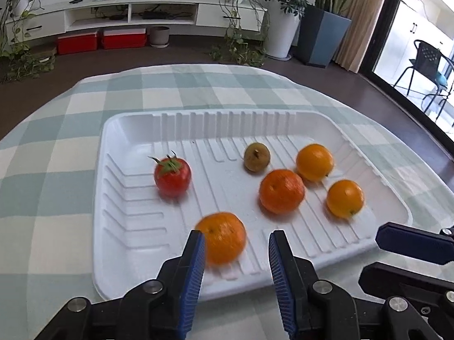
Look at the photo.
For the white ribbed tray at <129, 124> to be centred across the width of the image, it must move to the right.
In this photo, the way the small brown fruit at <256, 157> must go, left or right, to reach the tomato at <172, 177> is left.
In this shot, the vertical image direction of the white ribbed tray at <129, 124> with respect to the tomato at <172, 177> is up.
